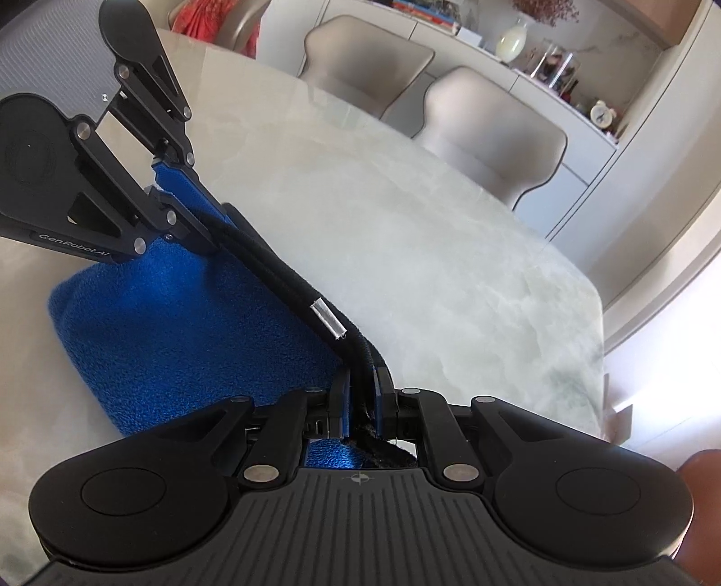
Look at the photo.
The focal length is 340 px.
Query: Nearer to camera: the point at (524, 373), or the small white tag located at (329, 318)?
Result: The small white tag located at (329, 318).
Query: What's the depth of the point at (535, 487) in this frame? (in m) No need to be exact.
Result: 0.05m.
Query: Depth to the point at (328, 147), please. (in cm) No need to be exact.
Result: 38cm.
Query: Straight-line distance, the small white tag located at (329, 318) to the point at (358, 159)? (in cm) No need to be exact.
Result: 30cm.
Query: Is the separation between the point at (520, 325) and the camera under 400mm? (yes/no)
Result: Yes.
